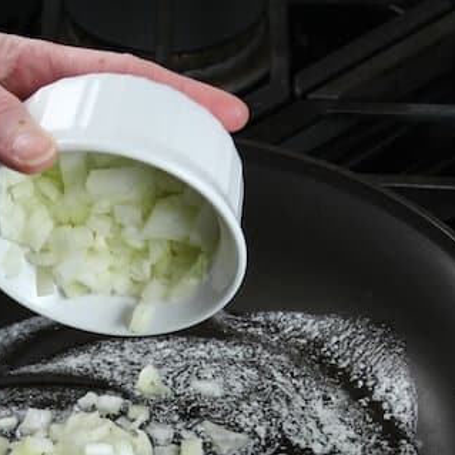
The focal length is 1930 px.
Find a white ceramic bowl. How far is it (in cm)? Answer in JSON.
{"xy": [140, 140], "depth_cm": 64.1}
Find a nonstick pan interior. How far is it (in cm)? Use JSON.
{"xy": [297, 261], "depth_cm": 79.0}
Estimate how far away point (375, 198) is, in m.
0.771
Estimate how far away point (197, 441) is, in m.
0.726
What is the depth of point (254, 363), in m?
0.768
